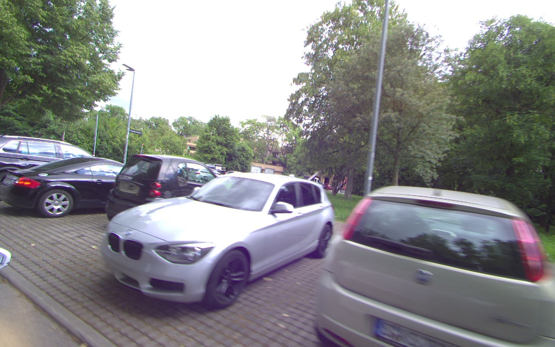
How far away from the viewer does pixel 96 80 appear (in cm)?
1193

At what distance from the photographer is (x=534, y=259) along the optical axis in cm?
180

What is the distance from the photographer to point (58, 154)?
836cm

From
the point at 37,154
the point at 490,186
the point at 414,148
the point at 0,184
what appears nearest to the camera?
the point at 0,184

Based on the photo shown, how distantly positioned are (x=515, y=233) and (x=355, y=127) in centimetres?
1188

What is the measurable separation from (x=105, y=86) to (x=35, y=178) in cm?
751

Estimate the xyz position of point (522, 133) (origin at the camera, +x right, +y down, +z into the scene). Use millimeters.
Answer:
(11831, -2220, 13842)

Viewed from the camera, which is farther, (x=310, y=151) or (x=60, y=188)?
(x=310, y=151)

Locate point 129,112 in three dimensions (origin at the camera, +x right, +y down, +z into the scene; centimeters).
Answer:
(-861, -382, 1645)

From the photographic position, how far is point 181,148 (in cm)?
6201

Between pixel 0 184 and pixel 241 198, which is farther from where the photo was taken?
pixel 0 184

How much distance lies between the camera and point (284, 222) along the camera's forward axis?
389 cm

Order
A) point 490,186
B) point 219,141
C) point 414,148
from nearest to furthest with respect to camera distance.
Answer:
point 414,148 → point 490,186 → point 219,141

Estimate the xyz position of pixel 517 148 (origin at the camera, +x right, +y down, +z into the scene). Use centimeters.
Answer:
(1261, -168, 1505)

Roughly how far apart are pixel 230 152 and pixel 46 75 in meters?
36.1

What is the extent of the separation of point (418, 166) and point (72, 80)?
49.3 feet

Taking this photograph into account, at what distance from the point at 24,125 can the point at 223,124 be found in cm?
2507

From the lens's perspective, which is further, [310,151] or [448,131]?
[310,151]

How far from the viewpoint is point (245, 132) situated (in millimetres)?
77832

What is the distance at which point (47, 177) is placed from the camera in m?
6.06

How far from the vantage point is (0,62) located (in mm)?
9357

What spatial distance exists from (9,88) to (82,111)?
2794mm

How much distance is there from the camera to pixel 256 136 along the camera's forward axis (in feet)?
243
